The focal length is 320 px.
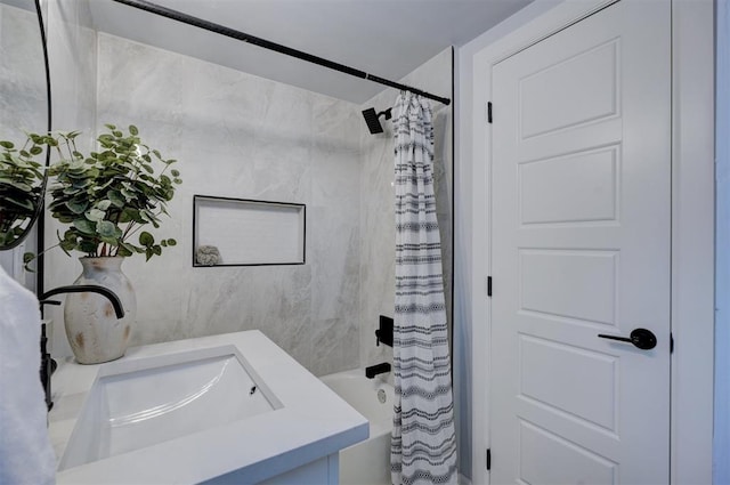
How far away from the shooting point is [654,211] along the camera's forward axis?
3.51 feet

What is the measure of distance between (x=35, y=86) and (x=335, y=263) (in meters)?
1.79

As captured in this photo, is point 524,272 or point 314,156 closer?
point 524,272

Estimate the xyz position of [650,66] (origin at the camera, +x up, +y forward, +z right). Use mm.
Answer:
(592, 1081, 962)

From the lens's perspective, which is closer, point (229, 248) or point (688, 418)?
point (688, 418)

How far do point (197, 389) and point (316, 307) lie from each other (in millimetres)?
1207

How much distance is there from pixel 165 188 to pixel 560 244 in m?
1.49

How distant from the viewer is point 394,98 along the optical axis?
2248 mm

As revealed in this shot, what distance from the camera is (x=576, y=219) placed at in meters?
1.27

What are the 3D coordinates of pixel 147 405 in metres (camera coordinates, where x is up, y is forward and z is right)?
(-0.52, 1.02, -0.69)

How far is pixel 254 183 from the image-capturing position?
6.77 ft

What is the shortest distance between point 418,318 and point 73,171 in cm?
139

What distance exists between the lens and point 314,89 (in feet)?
7.48

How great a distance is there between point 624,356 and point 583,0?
1347mm

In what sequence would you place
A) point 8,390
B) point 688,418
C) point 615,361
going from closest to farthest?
point 8,390 → point 688,418 → point 615,361

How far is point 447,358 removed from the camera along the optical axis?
5.22 feet

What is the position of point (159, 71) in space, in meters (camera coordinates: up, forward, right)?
(0.96, 1.81, -1.16)

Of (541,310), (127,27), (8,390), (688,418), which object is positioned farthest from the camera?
(127,27)

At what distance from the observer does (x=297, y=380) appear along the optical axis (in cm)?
92

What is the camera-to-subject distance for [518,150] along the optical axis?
147 centimetres

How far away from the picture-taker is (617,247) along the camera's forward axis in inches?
45.5

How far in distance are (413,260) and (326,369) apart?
48.5 inches

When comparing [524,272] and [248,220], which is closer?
[524,272]
